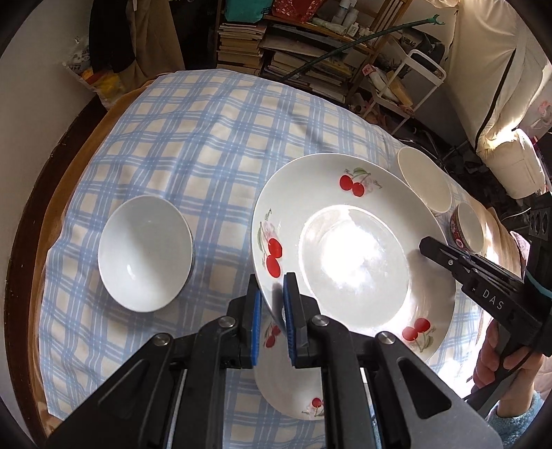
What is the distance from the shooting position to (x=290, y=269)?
145mm

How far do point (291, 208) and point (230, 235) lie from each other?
0.331 ft

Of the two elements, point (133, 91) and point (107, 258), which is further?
point (133, 91)

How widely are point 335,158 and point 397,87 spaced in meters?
0.777

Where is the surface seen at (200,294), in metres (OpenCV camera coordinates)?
(-0.082, 0.075, 0.214)

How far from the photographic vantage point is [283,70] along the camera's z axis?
791 mm

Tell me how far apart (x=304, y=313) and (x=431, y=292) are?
6.03 inches

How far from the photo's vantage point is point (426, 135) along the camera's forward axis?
104.9cm

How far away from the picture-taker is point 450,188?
0.413 metres

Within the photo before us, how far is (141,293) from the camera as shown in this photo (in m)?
0.183

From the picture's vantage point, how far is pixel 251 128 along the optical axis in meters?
0.309

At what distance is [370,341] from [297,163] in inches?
5.34

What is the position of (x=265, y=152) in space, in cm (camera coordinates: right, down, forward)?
(-1.4, -10.3, 29.5)

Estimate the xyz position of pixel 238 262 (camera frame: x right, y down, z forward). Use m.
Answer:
(-0.042, 0.042, 0.233)

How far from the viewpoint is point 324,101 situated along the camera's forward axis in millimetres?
388

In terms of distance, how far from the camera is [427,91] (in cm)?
87.4

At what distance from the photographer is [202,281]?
21.9 centimetres

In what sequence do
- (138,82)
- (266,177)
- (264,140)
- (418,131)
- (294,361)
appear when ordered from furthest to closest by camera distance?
(418,131)
(138,82)
(264,140)
(266,177)
(294,361)

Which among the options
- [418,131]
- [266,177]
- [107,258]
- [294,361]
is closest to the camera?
[294,361]

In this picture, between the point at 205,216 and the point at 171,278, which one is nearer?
the point at 171,278

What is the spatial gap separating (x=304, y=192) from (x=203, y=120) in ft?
0.734

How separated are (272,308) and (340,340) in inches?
1.94

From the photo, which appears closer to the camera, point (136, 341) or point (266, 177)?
point (136, 341)
